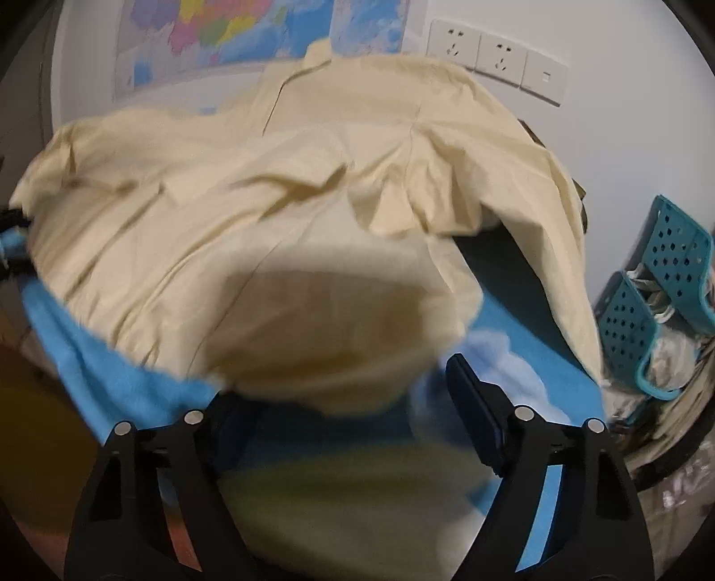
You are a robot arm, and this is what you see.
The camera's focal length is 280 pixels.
1. Tell me which of the surface at column 503, row 111 and the surface at column 441, row 232 sits nearer to the lens.
the surface at column 441, row 232
2. Tell me which of the surface at column 505, row 334 and the surface at column 310, row 344 sits nearer to the lens.
the surface at column 310, row 344
3. Tell me which of the surface at column 418, row 524 and the surface at column 232, row 113 sits nearer to the lens.
the surface at column 418, row 524
4. Please tell me the depth of the surface at column 255, row 379 as seen from the camera. (Unit: centimeters)
9.2 cm
5. how far apart the surface at column 505, row 334 and the surface at column 418, row 524
(Unit: centimeters)
12.6 cm
6. How far is the surface at column 310, row 344 located from the surface at column 503, row 111 in centimeters?
27.0 cm
7. Estimate the distance that separates the surface at column 232, row 113 and the surface at column 255, row 379. (Unit: centimeters)
35.5 cm
